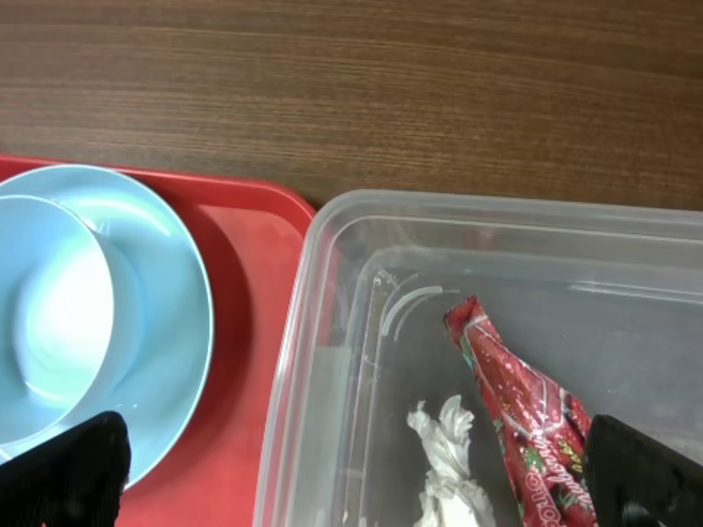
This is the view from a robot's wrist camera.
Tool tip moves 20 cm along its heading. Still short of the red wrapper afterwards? No
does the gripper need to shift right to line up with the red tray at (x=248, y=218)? No
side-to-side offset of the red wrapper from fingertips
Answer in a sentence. Measured sideways from the fingers, the position of the red wrapper is 8.2 cm right.
